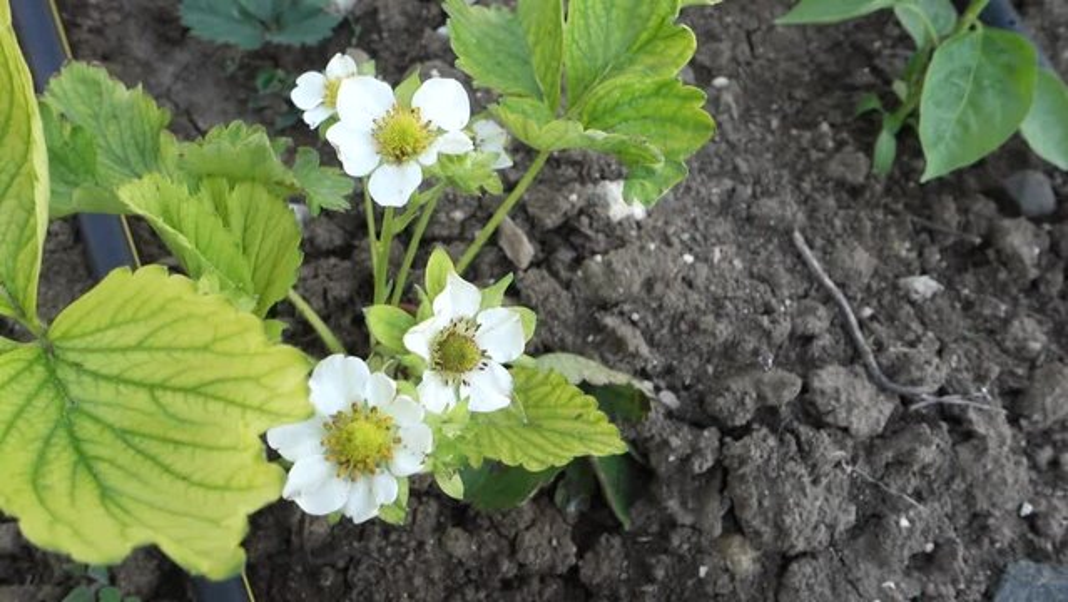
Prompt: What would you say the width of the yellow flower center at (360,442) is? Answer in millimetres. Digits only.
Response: 12

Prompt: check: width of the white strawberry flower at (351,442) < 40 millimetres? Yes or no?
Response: yes

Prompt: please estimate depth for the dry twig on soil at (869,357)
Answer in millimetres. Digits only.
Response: 420

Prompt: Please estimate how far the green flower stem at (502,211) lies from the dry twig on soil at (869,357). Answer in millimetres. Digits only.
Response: 99

